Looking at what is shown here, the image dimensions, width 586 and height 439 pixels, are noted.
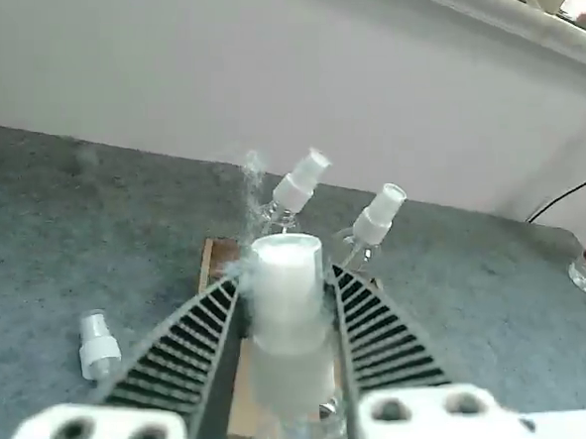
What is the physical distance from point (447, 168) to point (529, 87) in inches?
5.22

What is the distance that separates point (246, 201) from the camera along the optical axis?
47.3 centimetres

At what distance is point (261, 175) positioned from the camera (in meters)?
0.523

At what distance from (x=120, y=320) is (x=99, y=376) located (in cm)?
4.8

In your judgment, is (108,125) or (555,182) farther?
(555,182)

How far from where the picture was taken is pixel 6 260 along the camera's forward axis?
1.029ft

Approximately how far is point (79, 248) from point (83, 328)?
8.5 cm

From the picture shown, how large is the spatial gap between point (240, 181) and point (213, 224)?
8.9 centimetres

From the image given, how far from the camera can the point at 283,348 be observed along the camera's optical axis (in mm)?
115

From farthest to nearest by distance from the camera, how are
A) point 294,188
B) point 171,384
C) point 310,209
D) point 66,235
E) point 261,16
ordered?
1. point 310,209
2. point 261,16
3. point 66,235
4. point 294,188
5. point 171,384

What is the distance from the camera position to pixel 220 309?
11.1cm

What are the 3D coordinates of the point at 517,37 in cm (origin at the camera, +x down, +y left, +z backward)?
(-20.3, -24.9, -50.0)

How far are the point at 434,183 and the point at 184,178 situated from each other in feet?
1.090

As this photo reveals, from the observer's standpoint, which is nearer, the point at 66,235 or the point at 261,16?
the point at 66,235

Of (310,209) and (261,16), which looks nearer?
(261,16)

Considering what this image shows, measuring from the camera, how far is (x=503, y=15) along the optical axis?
471 mm

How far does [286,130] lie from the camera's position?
1.656 ft

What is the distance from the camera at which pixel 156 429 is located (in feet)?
0.228

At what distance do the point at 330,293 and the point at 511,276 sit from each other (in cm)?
50.7

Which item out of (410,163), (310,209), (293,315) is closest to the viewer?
(293,315)

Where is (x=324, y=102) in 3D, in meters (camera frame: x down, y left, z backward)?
(-0.129, -0.035, -0.494)

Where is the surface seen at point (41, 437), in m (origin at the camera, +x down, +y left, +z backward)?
(0.033, 0.038, -0.067)

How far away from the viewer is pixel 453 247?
554mm
